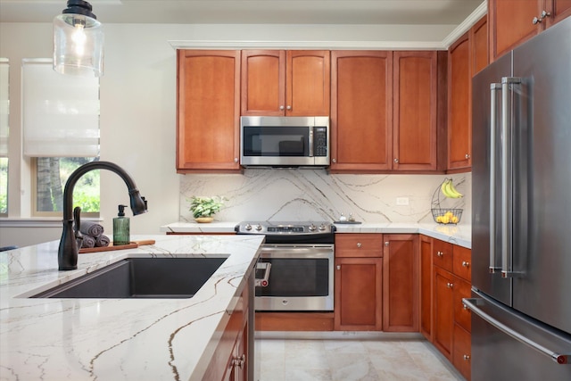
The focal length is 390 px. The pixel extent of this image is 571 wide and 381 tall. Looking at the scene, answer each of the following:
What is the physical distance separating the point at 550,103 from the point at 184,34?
3116mm

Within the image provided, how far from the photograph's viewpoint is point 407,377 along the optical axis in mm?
2473

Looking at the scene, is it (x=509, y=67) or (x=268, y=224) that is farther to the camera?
(x=268, y=224)

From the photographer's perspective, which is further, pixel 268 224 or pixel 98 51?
pixel 268 224

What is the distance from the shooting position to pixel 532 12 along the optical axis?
1679mm

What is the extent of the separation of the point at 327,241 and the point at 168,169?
1608 millimetres

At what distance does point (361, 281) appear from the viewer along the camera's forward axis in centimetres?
308

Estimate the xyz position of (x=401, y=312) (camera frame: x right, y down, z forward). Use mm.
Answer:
(917, 963, 3088)

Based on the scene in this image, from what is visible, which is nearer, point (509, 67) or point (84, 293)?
point (84, 293)

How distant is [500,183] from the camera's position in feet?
5.30

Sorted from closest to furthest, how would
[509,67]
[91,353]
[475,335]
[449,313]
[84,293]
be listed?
[91,353]
[84,293]
[509,67]
[475,335]
[449,313]

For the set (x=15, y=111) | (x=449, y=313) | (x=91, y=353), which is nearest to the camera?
(x=91, y=353)

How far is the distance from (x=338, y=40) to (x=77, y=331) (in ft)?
11.1

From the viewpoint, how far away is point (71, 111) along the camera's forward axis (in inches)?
140

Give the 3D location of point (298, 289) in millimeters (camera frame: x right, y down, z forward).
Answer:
(100, 768, 3039)

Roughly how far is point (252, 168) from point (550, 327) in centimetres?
256

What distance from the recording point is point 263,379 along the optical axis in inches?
95.7

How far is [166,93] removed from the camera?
11.7 ft

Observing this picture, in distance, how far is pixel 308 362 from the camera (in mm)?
2695

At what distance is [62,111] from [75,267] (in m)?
2.91

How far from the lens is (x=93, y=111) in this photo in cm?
357

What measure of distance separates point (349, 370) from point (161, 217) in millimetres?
2071

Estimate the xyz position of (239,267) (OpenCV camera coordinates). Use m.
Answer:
(-0.15, 0.24, 1.24)
